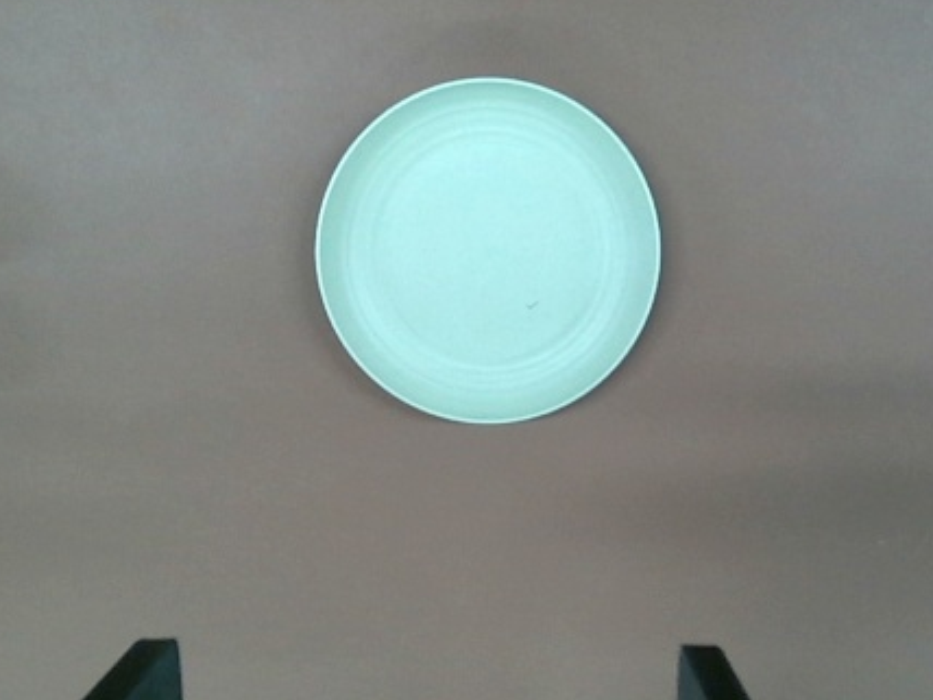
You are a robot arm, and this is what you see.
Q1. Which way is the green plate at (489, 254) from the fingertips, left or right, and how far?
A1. 1.2 cm to the right

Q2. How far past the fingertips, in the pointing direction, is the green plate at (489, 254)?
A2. 41.9 cm

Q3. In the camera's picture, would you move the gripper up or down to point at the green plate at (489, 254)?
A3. Up

